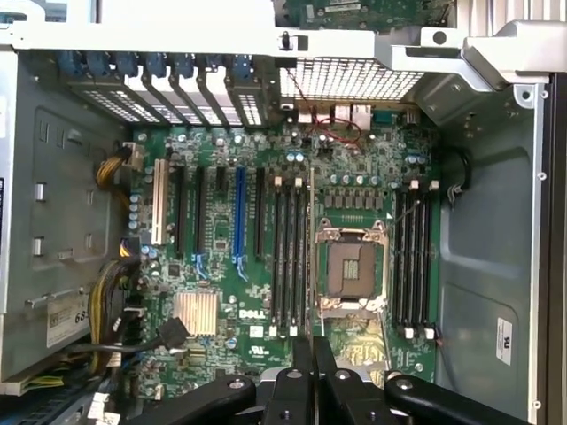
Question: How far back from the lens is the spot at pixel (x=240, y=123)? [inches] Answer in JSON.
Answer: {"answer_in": 14.0}

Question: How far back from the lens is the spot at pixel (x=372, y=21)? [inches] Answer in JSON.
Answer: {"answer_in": 13.2}

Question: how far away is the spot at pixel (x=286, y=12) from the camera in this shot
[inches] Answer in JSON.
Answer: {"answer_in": 12.9}

